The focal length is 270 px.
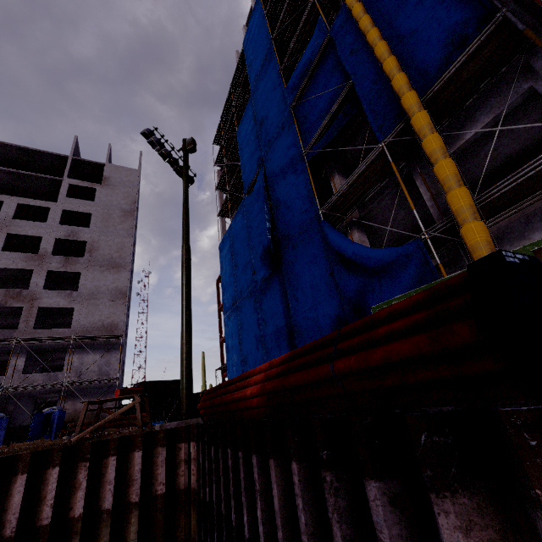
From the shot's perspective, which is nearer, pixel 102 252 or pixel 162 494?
pixel 162 494

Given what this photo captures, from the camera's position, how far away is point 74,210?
32000 millimetres

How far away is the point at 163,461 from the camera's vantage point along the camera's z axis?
6168mm

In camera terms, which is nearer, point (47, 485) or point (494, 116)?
point (47, 485)

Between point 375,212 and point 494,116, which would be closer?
point 494,116

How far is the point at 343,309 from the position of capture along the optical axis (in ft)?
35.9

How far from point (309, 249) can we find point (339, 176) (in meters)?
4.62

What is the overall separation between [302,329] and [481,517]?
12327 mm

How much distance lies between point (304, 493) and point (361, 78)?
13.5 m

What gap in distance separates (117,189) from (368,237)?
112 feet

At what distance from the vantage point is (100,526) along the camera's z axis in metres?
5.35

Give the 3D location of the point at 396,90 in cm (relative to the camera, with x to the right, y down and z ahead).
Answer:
(398, -573, 859)

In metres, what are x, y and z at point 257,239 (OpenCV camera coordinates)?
(-0.91, -2.20, 18.78)

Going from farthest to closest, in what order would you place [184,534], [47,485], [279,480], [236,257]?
[236,257] → [184,534] → [47,485] → [279,480]

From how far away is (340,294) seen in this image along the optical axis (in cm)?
1112

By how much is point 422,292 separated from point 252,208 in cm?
1892

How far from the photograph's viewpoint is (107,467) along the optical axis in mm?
5754

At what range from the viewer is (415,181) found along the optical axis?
11.2 metres

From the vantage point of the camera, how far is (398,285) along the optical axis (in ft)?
27.8

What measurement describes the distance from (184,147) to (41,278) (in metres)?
25.5

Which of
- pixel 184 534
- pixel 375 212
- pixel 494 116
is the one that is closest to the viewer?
pixel 184 534

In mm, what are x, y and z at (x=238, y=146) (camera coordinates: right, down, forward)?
(-3047, -11675, 25328)

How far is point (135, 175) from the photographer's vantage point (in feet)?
124
